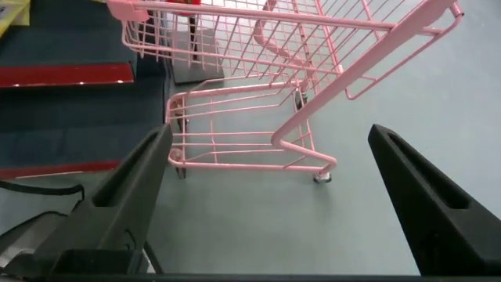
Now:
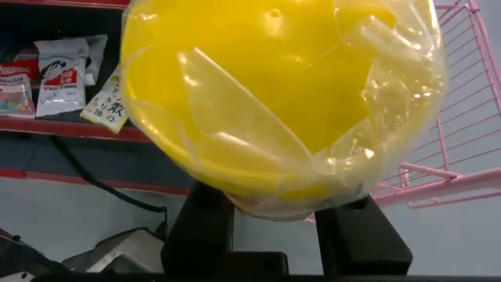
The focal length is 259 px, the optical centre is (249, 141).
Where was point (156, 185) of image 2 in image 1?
[65, 162]
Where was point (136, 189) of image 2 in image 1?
[37, 174]
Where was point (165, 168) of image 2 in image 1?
[73, 140]
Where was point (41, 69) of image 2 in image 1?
out of view
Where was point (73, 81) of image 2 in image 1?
out of view
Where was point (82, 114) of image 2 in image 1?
out of view
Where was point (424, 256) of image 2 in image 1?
[358, 180]
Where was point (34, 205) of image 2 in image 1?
out of view
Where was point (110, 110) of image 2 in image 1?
out of view
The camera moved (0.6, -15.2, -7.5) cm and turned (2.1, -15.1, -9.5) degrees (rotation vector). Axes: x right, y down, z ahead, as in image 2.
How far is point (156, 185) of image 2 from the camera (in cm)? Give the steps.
Same point in image 1: (65, 162)
Lens distortion: small
Corrected for the turn = (65, 162) rotated by (-2.1, 15.1, 9.5) degrees = (151, 147)
Disparity in y = 147 - 185 = -38 px
Pixels from centre = 147 - 141 = 6 px
Depth = (focal length × move down - pixels from centre × move ahead) / disparity = (259 × (-15.2) - 6 × (-7.5)) / (-38) = (-3936.8 - (-45)) / (-38) = -3891.8 / (-38) = 102.4 cm
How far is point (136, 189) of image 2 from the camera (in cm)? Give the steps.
Same point in image 1: (37, 174)
Lens distortion: small
Corrected for the turn = (37, 174) rotated by (-2.1, 15.1, 9.5) degrees = (129, 153)
Disparity in y = 153 - 189 = -36 px
Pixels from centre = 153 - 141 = 12 px
Depth = (focal length × move down - pixels from centre × move ahead) / disparity = (259 × (-15.2) - 12 × (-7.5)) / (-36) = (-3936.8 - (-90)) / (-36) = -3846.8 / (-36) = 106.9 cm
